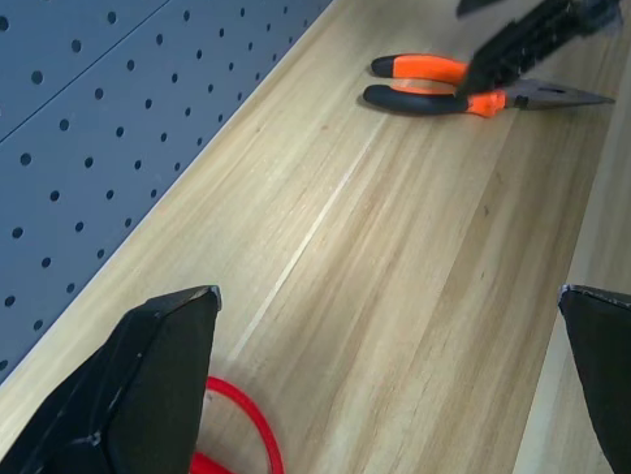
The pliers at pixel x=440, y=86 sits 35.9 cm from the camera.
In camera coordinates, the surface at x=524, y=168 has a depth of 30.5 cm.
When the surface at x=227, y=86 and the surface at x=195, y=384 are compared by camera distance, the farther is the surface at x=227, y=86.
Seen from the camera, the surface at x=13, y=27 lies at a depth of 20.8 cm.
